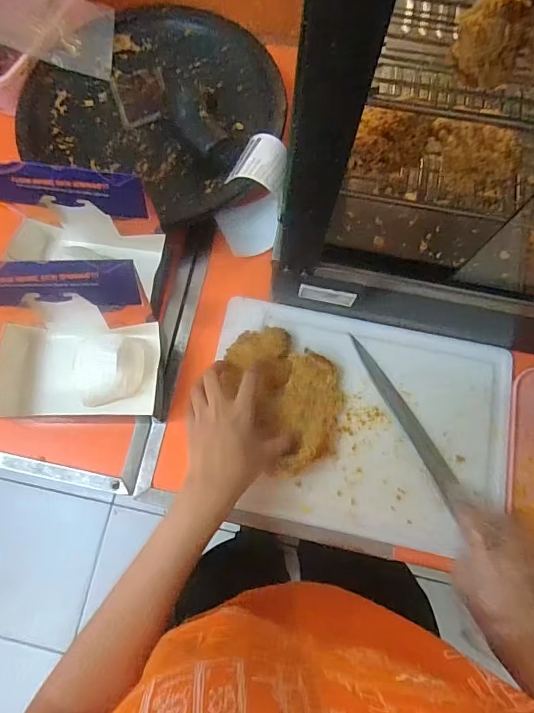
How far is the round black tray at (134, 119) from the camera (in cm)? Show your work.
Edges: (14, 116), (286, 116)
True size: about 36.8 cm
Apparent size = 286 - 14 = 272 px
Focal length: about 450 px
Depth = focal length * true size / apparent size = 450 * 36.8 / 272 = 60.9 cm
